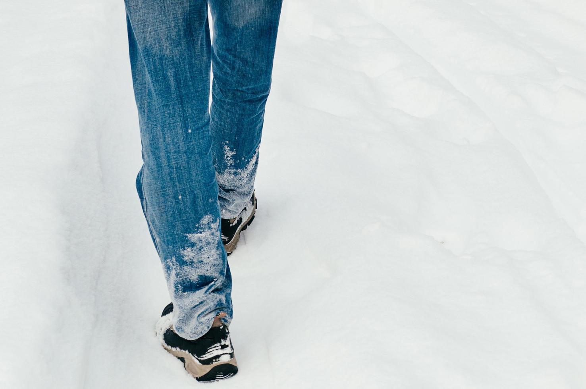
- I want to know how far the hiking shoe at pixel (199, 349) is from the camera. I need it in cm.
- It's 192.2cm away.
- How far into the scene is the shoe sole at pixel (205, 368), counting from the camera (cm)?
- 192.2cm, roughly.
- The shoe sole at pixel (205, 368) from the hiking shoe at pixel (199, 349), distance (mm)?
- About 46mm, straight-line.
